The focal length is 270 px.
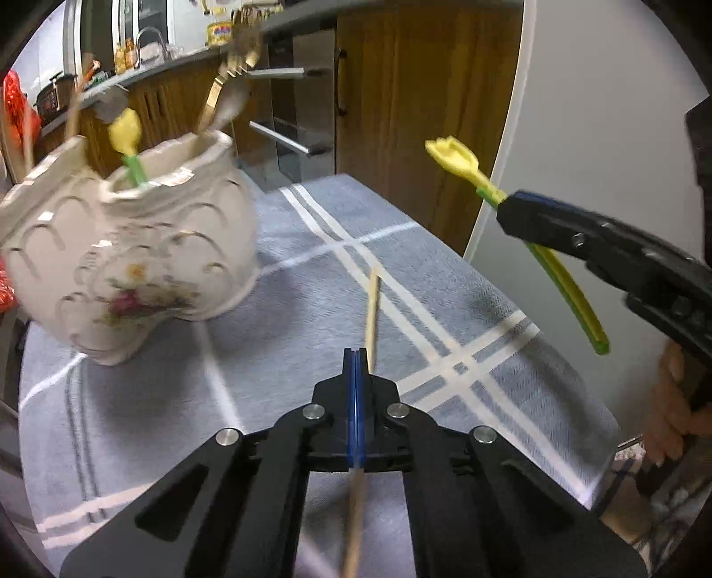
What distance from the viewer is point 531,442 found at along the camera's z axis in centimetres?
10.9

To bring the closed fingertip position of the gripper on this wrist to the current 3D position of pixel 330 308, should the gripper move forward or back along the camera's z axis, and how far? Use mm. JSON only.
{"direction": "forward", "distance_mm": 40}

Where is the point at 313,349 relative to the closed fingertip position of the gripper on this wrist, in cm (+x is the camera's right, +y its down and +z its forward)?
(-2.2, -0.2, 2.1)

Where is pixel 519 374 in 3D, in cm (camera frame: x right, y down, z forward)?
(10.1, 5.0, 13.8)

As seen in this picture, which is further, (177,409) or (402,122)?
(402,122)

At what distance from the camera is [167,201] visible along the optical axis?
0.318ft

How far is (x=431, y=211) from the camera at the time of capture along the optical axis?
0.44m

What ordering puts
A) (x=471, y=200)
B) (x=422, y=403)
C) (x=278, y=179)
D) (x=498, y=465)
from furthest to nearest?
(x=278, y=179) > (x=471, y=200) > (x=422, y=403) > (x=498, y=465)

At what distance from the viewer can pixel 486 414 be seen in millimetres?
124

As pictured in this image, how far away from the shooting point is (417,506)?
47mm

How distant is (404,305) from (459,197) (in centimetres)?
28.2

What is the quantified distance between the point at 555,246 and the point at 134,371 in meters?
0.24

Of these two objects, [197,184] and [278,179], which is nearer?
[197,184]

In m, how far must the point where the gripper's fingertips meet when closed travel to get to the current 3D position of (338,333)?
0.03

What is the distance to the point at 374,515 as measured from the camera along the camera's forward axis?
0.305 ft

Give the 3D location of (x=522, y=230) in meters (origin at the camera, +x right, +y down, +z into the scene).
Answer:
(0.072, -0.026, 0.098)

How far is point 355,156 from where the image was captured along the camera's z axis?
53.3 cm

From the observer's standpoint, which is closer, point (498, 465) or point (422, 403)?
point (498, 465)

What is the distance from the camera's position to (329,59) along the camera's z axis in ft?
1.37

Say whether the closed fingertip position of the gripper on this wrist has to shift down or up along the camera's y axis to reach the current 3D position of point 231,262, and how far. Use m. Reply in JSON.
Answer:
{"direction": "up", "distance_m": 0.051}

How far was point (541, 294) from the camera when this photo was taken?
219mm

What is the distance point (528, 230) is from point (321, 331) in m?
0.12

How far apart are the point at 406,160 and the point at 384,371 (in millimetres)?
396

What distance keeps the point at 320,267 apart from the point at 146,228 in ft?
0.39

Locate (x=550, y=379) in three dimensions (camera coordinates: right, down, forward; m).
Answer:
(0.125, 0.055, 0.134)

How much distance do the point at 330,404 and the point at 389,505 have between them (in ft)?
0.21

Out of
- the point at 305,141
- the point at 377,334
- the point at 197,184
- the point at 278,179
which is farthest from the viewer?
the point at 278,179
